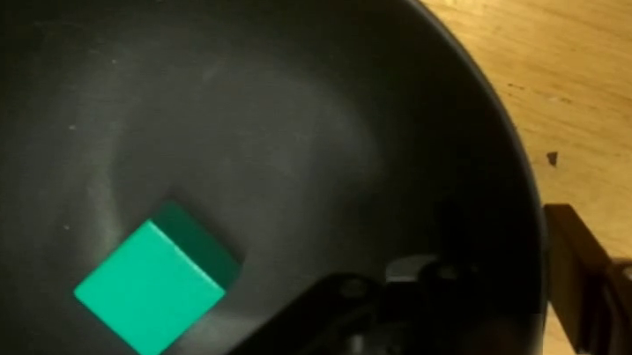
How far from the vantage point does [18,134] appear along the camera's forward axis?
0.187 metres

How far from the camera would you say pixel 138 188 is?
0.667ft

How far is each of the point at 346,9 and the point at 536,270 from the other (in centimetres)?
7.5

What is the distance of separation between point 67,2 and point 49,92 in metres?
0.032

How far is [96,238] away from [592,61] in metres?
0.159

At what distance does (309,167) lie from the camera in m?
0.196

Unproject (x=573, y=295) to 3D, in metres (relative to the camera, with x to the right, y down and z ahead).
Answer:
(0.057, 0.026, 0.138)

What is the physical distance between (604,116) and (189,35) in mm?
124

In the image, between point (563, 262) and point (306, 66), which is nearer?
point (563, 262)

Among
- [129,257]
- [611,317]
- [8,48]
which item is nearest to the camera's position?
[611,317]

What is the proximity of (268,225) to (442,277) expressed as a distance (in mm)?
89

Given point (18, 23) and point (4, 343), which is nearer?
point (18, 23)

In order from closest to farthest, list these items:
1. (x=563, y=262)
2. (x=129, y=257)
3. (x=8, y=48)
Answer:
1. (x=563, y=262)
2. (x=8, y=48)
3. (x=129, y=257)

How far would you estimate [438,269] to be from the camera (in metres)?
0.126

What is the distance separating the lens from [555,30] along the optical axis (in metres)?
0.185

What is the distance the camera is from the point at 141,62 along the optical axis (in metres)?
0.187

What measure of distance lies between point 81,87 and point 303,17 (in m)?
0.067

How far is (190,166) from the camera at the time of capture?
0.201 metres

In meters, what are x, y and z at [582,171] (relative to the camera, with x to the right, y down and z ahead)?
(0.083, -0.002, 0.194)

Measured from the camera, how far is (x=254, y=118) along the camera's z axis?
0.195 m

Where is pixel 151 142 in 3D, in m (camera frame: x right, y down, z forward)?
(-0.049, -0.011, 0.199)

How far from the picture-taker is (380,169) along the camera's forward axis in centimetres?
18.8

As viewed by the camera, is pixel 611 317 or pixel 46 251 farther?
pixel 46 251
